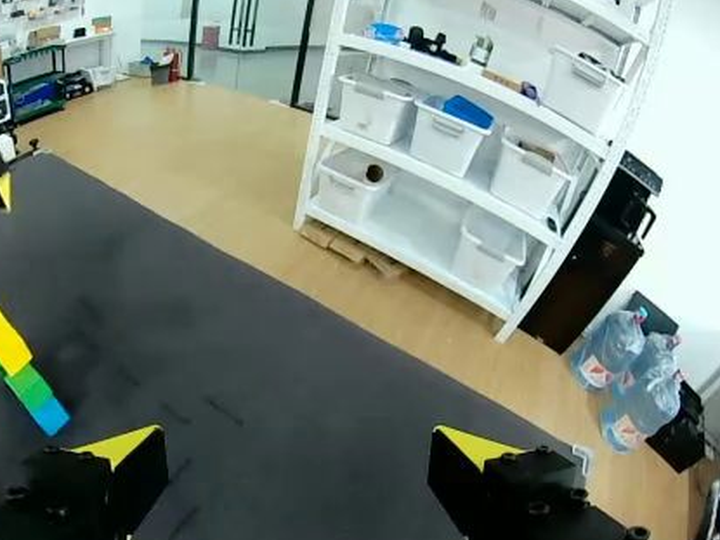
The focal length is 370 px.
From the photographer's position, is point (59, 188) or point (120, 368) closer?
point (120, 368)

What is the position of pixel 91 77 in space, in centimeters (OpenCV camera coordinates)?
(-230.9, -183.9, 230.7)

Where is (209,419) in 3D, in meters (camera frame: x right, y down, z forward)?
(-0.136, 0.136, 0.296)

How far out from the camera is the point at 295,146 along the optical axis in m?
2.468

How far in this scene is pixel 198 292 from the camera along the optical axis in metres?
0.406

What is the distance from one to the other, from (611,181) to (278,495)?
1532 millimetres

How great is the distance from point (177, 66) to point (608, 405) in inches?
165.89

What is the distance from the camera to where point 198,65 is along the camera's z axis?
9.996 ft

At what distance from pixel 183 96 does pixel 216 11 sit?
0.927 m

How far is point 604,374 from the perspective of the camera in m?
1.339

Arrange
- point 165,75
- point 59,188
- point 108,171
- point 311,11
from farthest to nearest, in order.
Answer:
point 165,75, point 311,11, point 108,171, point 59,188

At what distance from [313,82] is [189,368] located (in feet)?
10.266

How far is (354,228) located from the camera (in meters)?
1.618

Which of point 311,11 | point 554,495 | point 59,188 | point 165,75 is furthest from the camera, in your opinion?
point 165,75

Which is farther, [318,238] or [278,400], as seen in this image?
[318,238]

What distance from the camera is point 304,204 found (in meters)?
1.671

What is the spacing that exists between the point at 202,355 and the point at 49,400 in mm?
166

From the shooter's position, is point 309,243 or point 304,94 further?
point 304,94

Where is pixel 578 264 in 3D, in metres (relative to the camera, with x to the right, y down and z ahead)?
(0.915, -0.042, 1.337)

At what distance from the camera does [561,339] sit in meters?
1.525

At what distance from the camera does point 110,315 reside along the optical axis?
34.4cm

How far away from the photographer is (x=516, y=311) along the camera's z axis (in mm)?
1454

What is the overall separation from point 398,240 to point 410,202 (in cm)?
36.1
